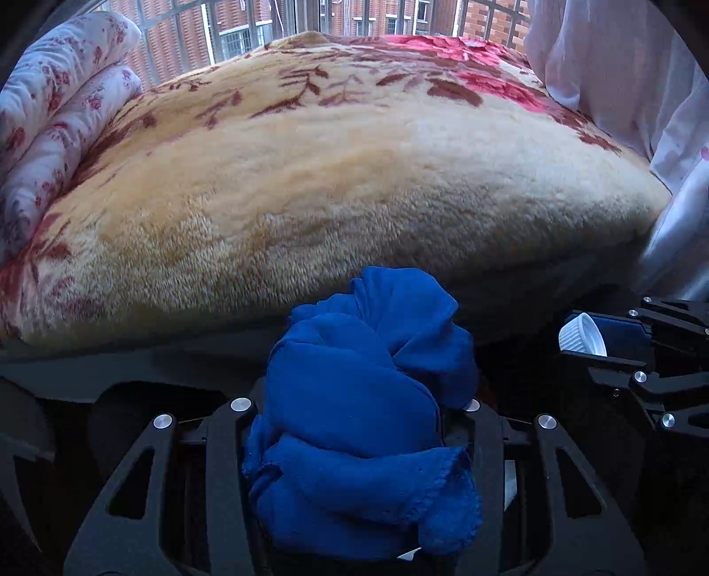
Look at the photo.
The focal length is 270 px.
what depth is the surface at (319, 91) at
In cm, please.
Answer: In camera coordinates, the surface at (319, 91) has a depth of 27.6 centimeters.
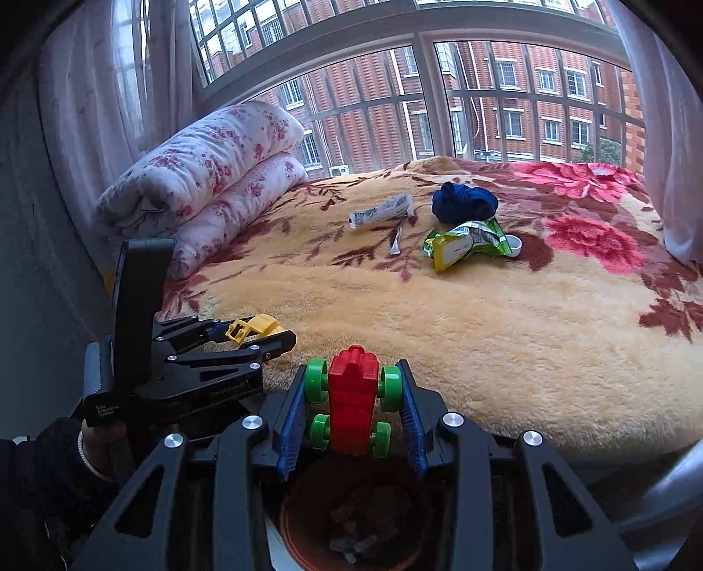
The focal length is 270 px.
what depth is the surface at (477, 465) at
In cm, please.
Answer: In camera coordinates, the surface at (477, 465) has a depth of 5.7 centimeters.
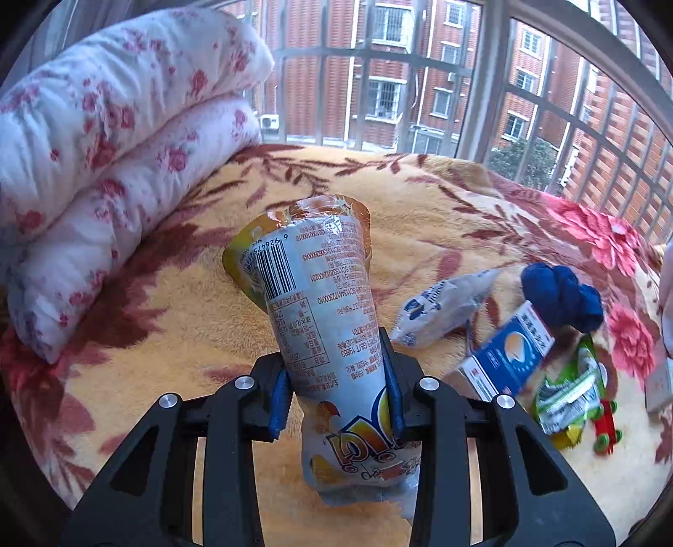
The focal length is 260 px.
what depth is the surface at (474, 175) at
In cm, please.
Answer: In camera coordinates, the surface at (474, 175) has a depth of 40.6 centimeters.
